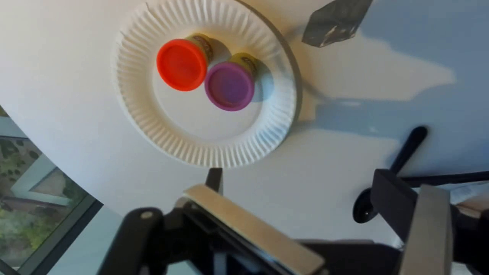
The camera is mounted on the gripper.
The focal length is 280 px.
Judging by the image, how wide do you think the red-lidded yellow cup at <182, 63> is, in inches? about 2.0 inches
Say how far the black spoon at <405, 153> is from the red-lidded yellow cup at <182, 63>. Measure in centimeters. about 26.8 centimeters
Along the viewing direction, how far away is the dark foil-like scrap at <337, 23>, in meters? about 0.271 meters
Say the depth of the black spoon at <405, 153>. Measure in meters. about 0.325 meters
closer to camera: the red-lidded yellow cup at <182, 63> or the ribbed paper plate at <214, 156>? the red-lidded yellow cup
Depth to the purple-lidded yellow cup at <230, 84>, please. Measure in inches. about 10.8 inches
